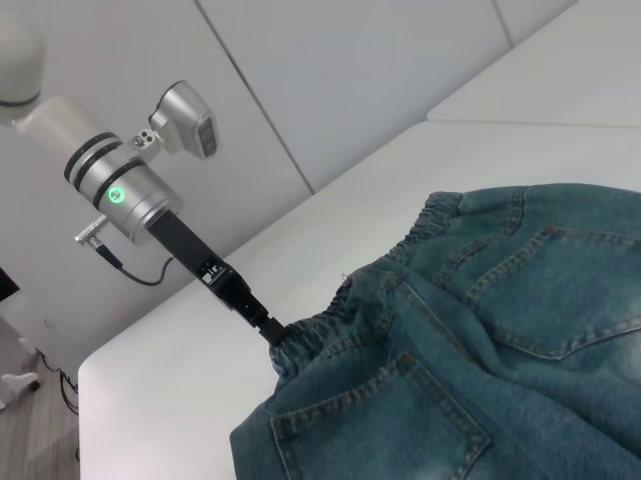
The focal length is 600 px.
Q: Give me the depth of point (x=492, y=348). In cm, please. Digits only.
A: 41.6
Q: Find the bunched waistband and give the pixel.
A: (x=331, y=315)
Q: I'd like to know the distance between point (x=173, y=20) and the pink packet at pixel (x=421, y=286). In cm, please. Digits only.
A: Not found.
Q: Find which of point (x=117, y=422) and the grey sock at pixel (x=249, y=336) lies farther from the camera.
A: Not found.
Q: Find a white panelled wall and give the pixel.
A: (x=331, y=60)
